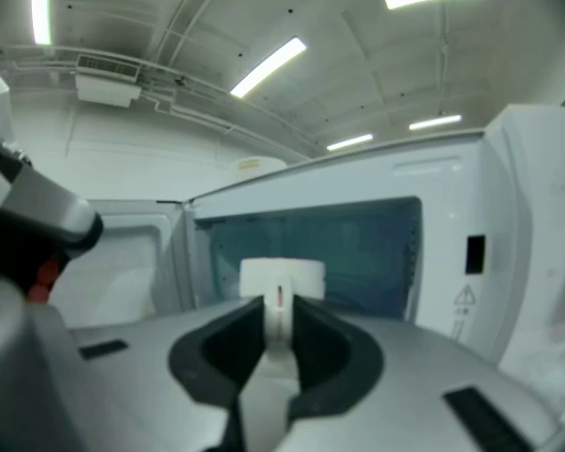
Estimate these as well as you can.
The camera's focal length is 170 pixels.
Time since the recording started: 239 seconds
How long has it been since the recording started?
239 seconds
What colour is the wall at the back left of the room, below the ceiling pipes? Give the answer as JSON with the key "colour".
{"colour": "white"}
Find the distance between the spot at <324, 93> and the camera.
roughly 3.11 meters
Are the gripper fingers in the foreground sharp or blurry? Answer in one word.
Blurry
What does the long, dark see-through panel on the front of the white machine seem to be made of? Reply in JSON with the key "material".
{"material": "glass or clear plastic"}
